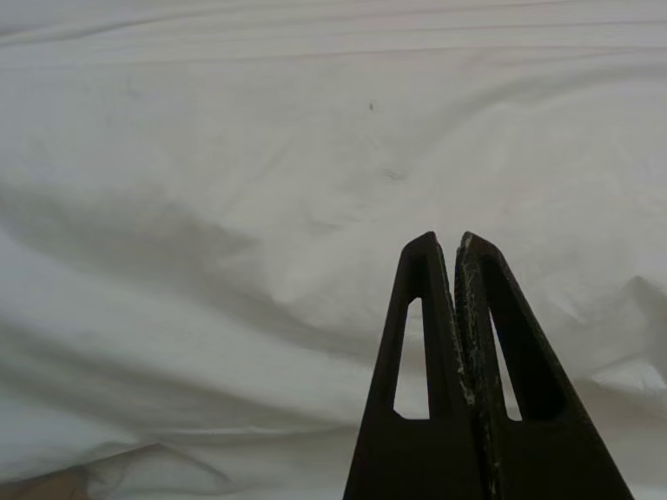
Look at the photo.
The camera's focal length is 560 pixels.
[INFO] viewer distance to pixel (126,317): 349mm
[INFO] line length pixel (628,157) to pixel (26,421): 384mm
[INFO] camera-nearest of pixel (123,1) and pixel (164,137): pixel (164,137)
[INFO] viewer distance to pixel (26,421): 370mm
[INFO] pixel (628,157) vs pixel (169,160) closest: pixel (628,157)
